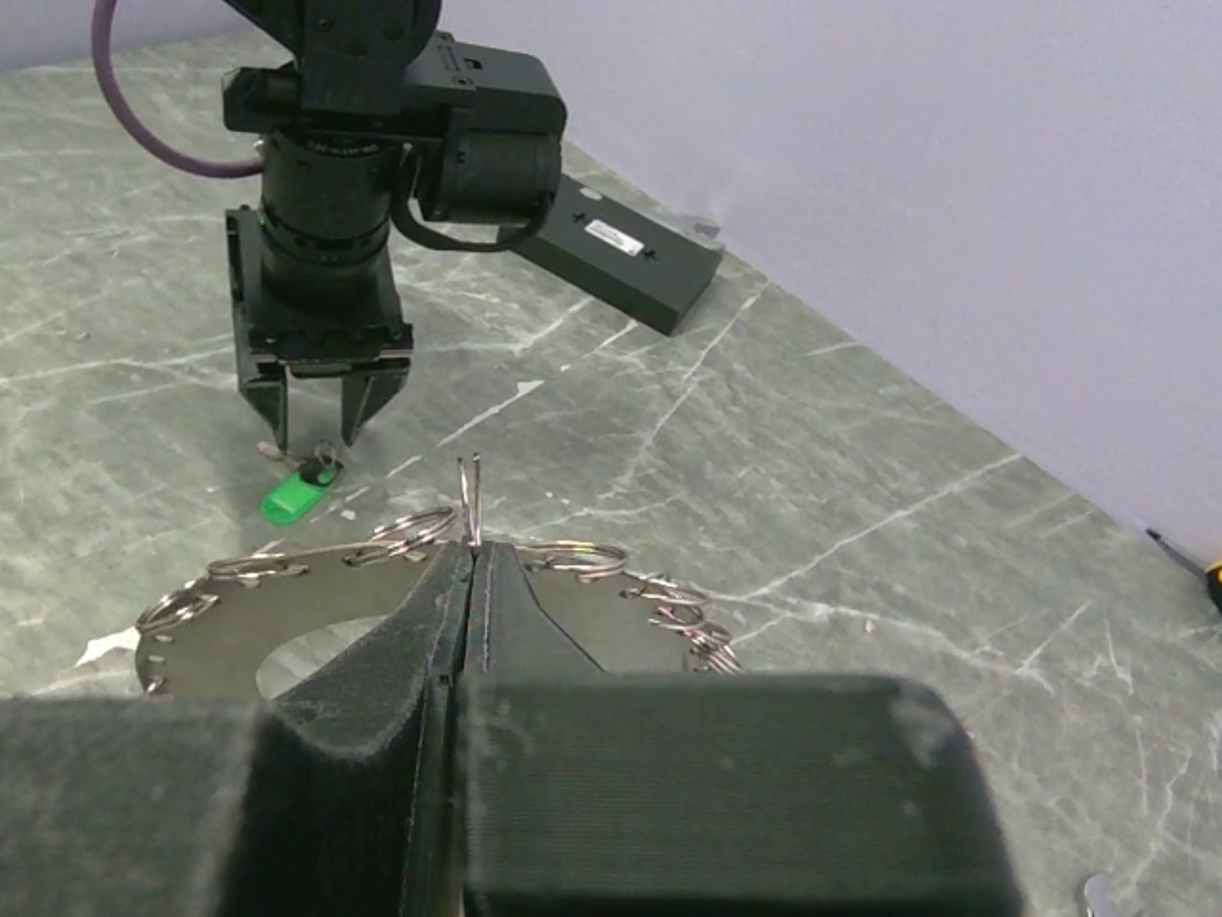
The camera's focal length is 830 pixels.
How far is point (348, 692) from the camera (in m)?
0.08
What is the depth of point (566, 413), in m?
0.56
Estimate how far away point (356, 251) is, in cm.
36.7
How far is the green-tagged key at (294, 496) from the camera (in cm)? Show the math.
True size: about 5.0 cm
Edge pixels: (268, 519), (337, 461)
Size in pixels = sqrt((337 - 268)^2 + (519 - 461)^2) = 90 px
Depth = focal length * true size / size in pixels = 830 * 5.0 / 90 = 46.1 cm
